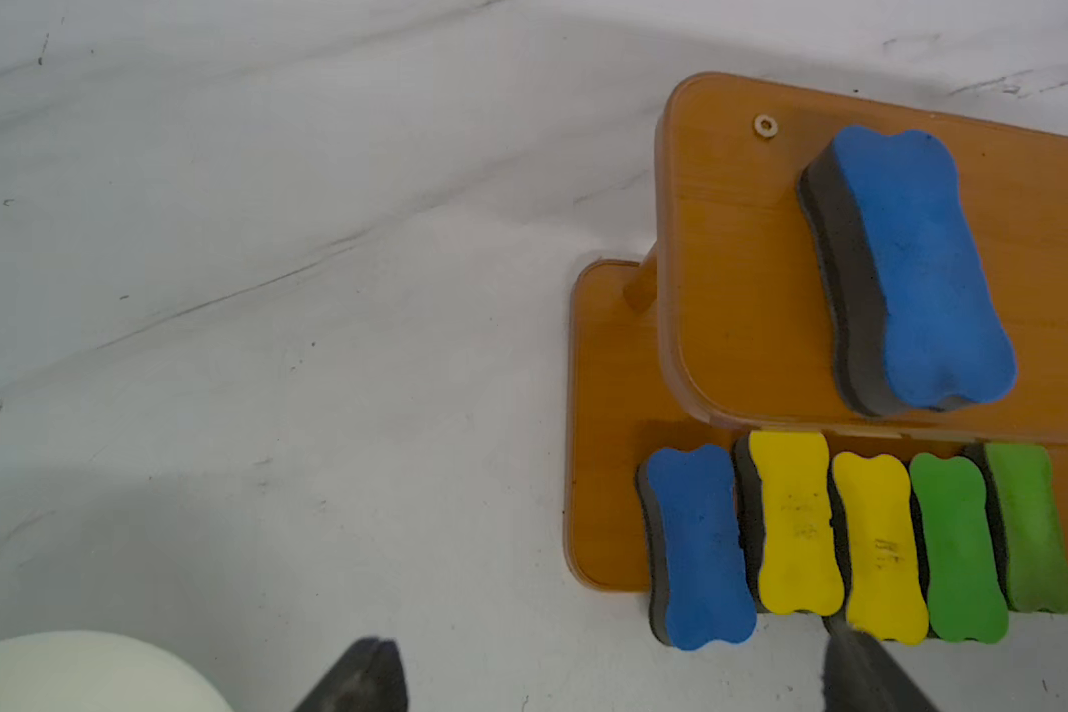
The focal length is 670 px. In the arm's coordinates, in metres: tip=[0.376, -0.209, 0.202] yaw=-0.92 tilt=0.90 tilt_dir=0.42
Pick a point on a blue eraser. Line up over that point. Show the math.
Blue eraser: pixel (697, 591)
Spot straight below the gripper: (462, 611)
Error right in the picture ~ 0.084 m
Error up in the picture ~ 0.006 m
Picture right, in the arm's axes = (cos(yaw), sin(yaw)) = (cos(-0.92), sin(-0.92)) = (0.606, -0.796)
Picture up, in the arm's axes = (-sin(yaw), cos(yaw)) = (0.796, 0.606)
Move = error right * picture right + error up * picture up = 0.084 * (0.606, -0.796) + 0.006 * (0.796, 0.606) = (0.056, -0.063) m
Goal = tip + move = (0.376, -0.209) + (0.056, -0.063) = (0.432, -0.272) m
Length of the move = sqrt(0.056**2 + (-0.063)**2) = 0.084 m
Lined up before the move (within 0.02 m)? 0.084 >= 0.02, so no
